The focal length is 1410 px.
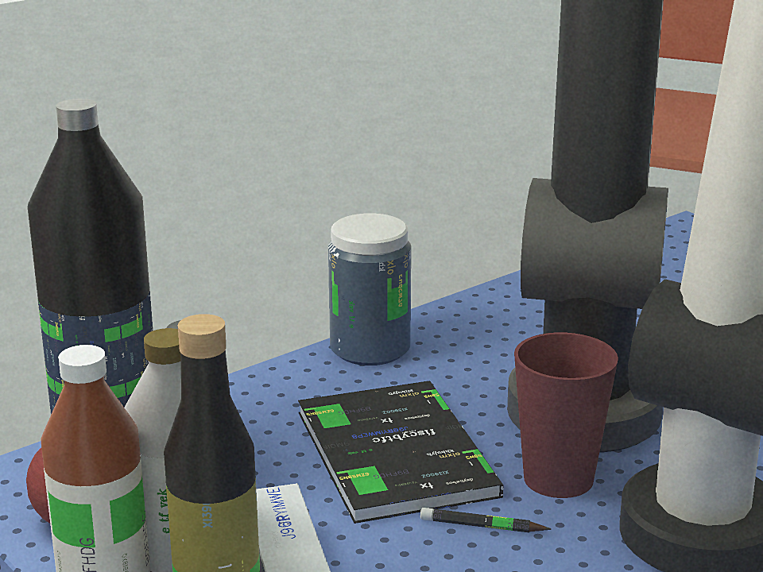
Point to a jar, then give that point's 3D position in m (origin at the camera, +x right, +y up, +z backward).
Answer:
(369, 288), at (-0.011, -0.003, -1.302)

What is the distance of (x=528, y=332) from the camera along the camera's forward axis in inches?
55.34

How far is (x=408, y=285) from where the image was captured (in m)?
1.33

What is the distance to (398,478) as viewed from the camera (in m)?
1.14

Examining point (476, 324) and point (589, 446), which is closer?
point (589, 446)

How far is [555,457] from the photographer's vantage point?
43.86 inches

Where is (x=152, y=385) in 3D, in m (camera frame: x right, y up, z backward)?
(-0.158, -0.069, -0.972)

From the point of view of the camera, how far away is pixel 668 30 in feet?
9.54

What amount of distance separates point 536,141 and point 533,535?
10.092 ft

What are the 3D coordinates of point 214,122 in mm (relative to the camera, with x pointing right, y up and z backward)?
(-502, 493, -4251)

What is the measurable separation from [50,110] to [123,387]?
3.40 metres

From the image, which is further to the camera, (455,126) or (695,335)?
(455,126)

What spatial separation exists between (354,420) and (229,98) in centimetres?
336.9

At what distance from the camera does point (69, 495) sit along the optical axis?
93.6 centimetres

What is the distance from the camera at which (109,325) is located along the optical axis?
109.2 centimetres

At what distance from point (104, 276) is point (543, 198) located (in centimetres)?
36.0

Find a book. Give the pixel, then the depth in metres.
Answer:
(397, 451), 1.174 metres

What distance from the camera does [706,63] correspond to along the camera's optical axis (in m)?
4.83

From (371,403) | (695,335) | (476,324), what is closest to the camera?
(695,335)
